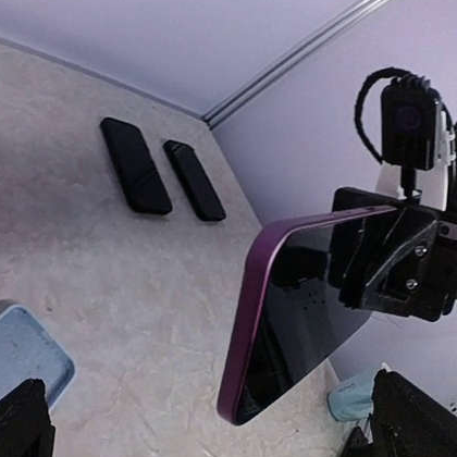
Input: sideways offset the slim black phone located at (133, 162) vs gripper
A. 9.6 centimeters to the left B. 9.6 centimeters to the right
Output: A. 9.6 centimeters to the left
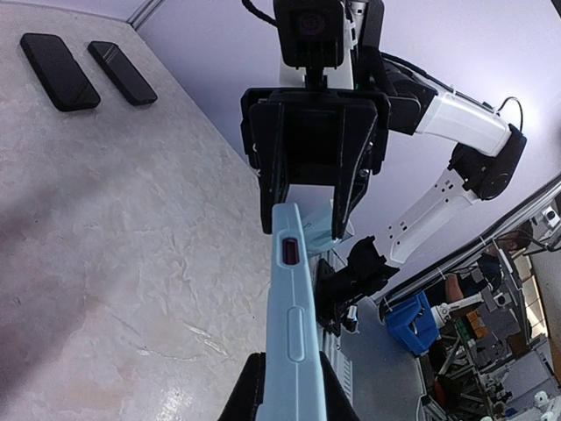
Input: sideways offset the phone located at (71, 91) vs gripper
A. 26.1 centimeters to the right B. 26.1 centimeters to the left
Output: B. 26.1 centimeters to the left
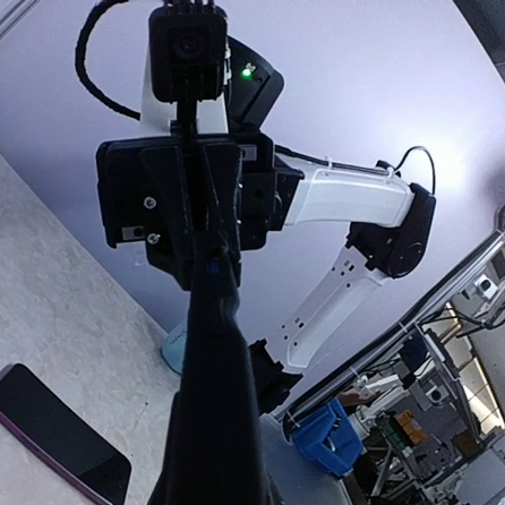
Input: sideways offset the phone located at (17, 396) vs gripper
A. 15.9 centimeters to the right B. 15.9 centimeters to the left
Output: B. 15.9 centimeters to the left
